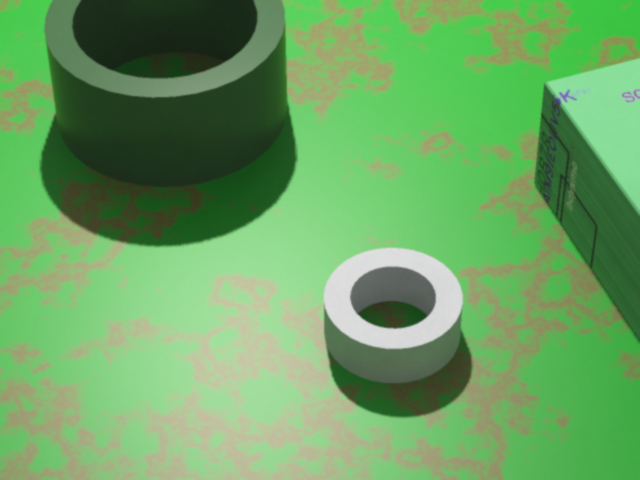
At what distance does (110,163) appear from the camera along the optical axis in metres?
0.76

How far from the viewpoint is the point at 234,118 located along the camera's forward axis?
748mm

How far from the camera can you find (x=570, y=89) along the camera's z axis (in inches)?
28.30

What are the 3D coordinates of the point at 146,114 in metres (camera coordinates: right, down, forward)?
(-0.068, -0.050, 0.735)

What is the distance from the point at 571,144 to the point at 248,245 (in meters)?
0.13

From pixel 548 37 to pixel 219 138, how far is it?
170 mm

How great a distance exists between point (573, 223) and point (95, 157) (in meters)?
0.20

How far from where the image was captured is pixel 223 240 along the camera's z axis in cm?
73.9

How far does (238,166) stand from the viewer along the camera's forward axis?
2.516 ft

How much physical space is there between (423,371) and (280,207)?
106 millimetres

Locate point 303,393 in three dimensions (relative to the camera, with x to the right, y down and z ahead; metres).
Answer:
(-0.006, 0.056, 0.682)

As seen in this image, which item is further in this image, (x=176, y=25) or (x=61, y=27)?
(x=176, y=25)

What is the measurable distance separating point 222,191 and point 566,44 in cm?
17.6

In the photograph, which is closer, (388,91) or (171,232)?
(171,232)

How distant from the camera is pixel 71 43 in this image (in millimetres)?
752

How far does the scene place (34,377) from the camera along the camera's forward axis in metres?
0.69

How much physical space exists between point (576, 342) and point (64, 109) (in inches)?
9.04

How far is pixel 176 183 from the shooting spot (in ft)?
2.50

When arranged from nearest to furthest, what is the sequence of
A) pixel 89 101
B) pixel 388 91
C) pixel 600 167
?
pixel 600 167
pixel 89 101
pixel 388 91

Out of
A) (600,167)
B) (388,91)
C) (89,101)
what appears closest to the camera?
(600,167)

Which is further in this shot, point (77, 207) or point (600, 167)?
point (77, 207)

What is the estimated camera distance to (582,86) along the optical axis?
0.72m

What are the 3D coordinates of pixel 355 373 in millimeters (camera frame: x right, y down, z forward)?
(13, 49, 688)
